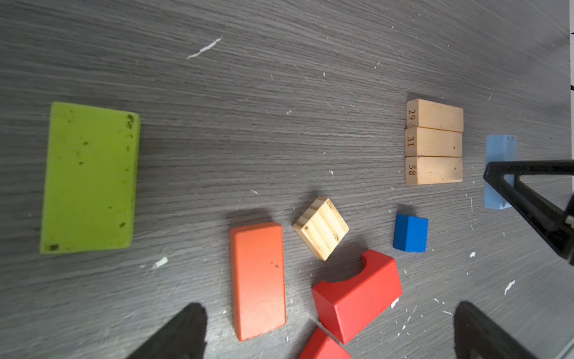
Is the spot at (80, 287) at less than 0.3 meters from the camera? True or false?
True
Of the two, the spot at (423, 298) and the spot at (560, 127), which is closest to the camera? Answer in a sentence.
Between the spot at (423, 298) and the spot at (560, 127), the one closer to the camera is the spot at (423, 298).
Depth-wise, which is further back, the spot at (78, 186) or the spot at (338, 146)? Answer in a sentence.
Comparing the spot at (338, 146) and the spot at (78, 186), the more distant object is the spot at (338, 146).
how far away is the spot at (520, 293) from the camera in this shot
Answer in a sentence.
The spot at (520, 293) lies at roughly 0.338 meters from the camera.
